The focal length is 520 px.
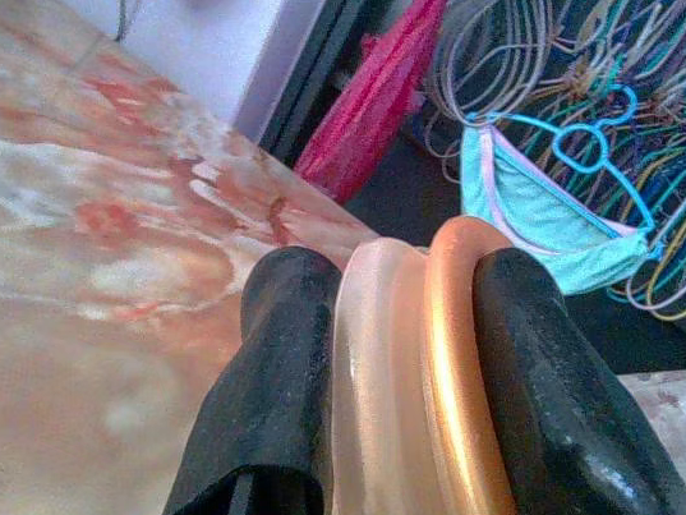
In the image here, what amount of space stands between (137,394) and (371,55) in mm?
493

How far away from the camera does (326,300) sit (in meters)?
0.086

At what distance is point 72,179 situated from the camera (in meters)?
0.355

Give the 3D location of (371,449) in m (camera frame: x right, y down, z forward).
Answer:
(0.004, 0.026, 0.070)

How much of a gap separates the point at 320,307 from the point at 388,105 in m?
0.578

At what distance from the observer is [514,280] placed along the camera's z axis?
0.083 meters

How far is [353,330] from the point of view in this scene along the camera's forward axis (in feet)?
0.265

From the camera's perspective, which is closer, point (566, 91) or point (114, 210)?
point (114, 210)

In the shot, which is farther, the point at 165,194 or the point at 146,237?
the point at 165,194

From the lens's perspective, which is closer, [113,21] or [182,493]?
[182,493]

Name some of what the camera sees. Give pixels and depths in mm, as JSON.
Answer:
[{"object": "dish", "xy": [418, 386], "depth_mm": 73}]

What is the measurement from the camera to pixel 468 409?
66 millimetres

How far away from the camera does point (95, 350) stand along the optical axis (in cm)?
25.4

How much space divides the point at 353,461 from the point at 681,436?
2.305 ft

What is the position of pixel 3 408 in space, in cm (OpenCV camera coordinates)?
(-13.5, 6.0, 21.2)

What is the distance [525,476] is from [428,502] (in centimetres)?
1.3

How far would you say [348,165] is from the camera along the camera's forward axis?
642mm

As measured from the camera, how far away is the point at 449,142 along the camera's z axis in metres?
0.690
